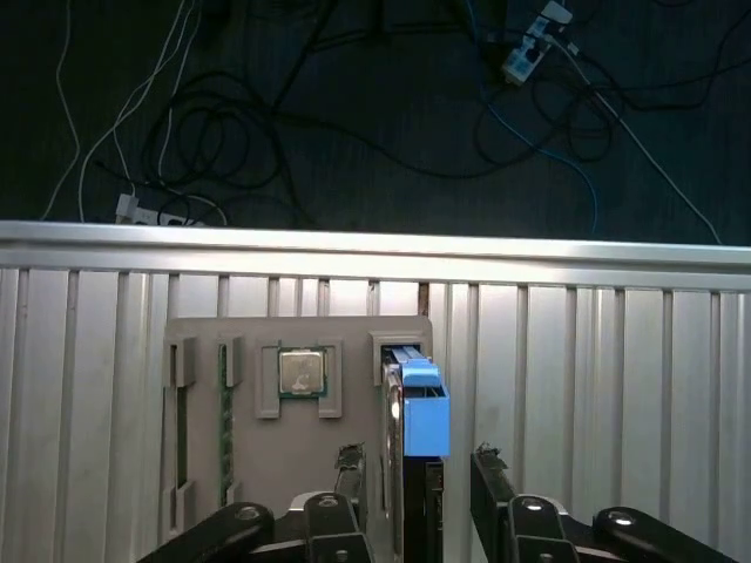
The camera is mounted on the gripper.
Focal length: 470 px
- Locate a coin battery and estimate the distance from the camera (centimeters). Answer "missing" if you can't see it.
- missing
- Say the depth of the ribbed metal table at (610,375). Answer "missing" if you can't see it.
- 37.1 cm
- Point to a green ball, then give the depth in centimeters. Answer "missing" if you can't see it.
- missing
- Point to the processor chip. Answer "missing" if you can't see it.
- (302,371)
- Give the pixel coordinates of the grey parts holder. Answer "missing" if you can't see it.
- (249,334)
